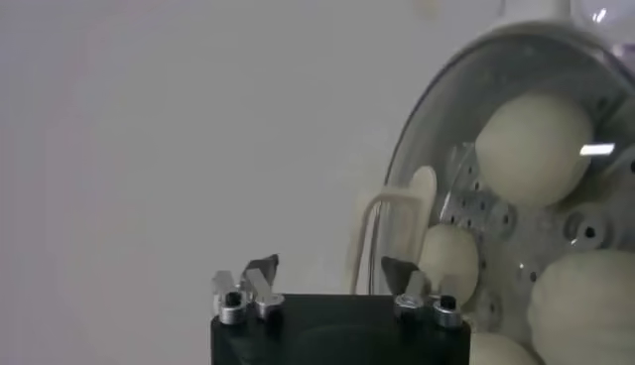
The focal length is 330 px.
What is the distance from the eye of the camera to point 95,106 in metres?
0.46

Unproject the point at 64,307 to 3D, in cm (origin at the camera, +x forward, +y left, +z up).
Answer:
(48.3, 38.0, -18.6)

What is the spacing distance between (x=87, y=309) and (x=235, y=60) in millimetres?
435

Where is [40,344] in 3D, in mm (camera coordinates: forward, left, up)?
(484, 417, -241)

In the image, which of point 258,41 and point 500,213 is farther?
point 258,41

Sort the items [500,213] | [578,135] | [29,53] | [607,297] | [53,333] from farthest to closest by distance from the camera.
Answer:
[53,333]
[29,53]
[500,213]
[578,135]
[607,297]

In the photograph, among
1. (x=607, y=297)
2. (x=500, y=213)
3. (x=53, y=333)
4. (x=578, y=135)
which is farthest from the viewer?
(x=53, y=333)

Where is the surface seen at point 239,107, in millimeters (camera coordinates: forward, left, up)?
(487, 119, 113)

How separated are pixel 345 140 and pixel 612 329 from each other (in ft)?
1.28

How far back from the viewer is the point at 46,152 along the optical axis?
45.7 cm

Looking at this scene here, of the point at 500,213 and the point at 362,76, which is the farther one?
the point at 362,76

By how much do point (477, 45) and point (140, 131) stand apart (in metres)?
0.45

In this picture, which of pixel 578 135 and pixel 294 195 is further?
pixel 294 195

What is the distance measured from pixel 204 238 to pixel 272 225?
0.341 ft

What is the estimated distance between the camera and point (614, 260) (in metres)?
0.18

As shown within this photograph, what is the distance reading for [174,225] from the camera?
48.9 centimetres

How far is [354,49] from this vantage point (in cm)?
50.4

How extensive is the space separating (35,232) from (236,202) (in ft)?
0.95

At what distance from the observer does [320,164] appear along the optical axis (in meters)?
0.52

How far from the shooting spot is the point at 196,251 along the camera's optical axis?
19.62 inches

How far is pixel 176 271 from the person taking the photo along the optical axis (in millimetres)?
497

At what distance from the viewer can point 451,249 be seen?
0.898 ft

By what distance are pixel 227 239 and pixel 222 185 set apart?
0.08m
